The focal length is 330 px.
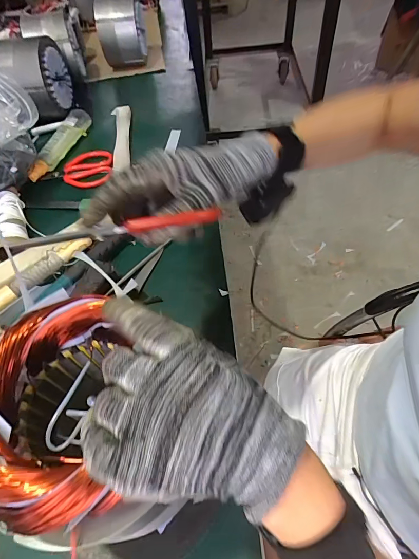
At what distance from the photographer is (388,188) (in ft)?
5.223

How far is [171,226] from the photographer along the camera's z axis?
251mm

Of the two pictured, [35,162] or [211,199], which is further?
[35,162]

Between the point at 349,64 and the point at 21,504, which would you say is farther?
the point at 349,64

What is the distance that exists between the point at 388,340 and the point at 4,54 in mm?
883

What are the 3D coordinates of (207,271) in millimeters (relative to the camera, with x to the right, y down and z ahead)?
(-3, -13, 486)

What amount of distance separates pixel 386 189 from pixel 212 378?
1732 mm

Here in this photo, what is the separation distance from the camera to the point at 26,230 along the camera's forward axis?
0.522 m

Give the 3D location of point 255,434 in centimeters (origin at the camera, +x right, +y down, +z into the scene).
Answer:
(2.6, 8.6, 18.1)

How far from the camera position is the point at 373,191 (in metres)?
1.585

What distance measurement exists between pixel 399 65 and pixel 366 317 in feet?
7.839

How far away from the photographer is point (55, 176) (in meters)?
0.624

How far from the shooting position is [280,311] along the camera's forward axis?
1.218 meters

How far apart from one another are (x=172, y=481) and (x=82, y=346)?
0.436 feet

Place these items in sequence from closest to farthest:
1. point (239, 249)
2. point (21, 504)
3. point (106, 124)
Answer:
point (21, 504) → point (106, 124) → point (239, 249)

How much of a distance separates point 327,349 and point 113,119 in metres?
0.686

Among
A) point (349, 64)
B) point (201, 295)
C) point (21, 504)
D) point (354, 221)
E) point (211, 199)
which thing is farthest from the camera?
point (349, 64)

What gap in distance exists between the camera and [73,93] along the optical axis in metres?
0.776

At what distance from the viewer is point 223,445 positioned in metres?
0.173

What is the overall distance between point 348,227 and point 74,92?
1.162 meters

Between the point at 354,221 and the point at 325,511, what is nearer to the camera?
the point at 325,511

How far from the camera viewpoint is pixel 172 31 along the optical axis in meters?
1.126

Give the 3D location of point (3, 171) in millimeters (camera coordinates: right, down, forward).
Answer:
(-339, -178, 539)
